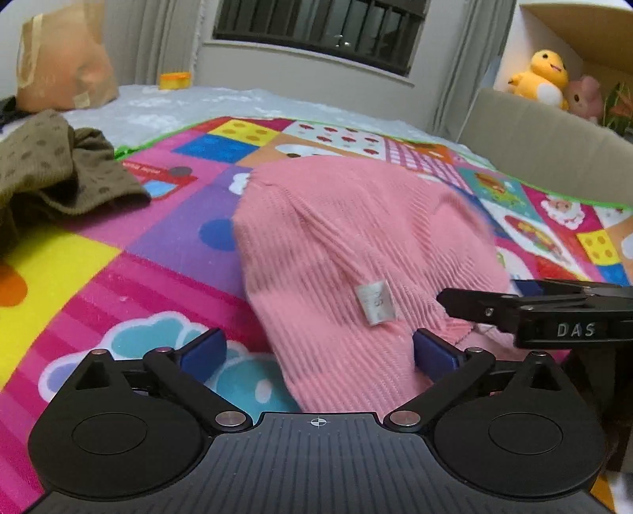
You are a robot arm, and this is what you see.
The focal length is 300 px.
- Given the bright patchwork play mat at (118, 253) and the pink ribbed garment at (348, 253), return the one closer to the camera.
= pink ribbed garment
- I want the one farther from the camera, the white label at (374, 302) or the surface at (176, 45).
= surface at (176, 45)
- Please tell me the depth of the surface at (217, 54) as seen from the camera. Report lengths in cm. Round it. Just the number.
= 156
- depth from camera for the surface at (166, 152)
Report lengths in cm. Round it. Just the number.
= 33
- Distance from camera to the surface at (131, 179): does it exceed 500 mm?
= Nope.
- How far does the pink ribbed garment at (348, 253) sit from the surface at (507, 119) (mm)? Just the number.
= 1170
